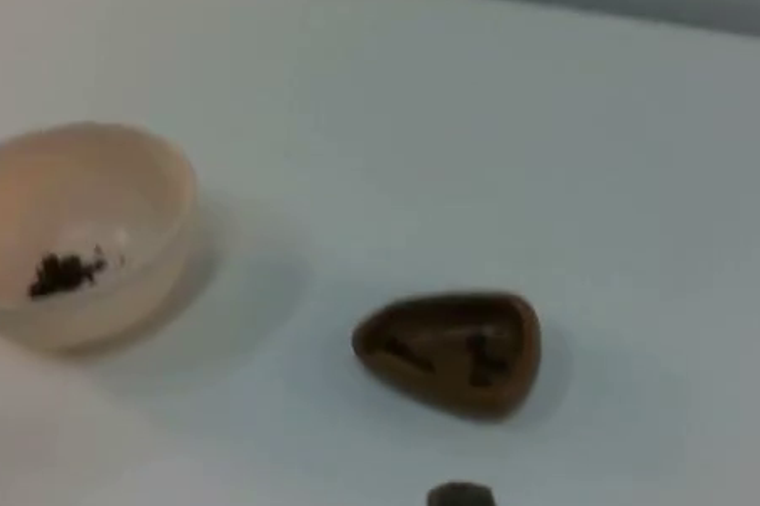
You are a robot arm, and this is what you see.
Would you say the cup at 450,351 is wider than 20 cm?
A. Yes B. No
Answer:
B
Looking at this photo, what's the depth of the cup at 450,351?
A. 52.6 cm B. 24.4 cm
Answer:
A
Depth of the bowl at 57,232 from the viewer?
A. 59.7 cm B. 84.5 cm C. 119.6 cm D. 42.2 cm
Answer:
A
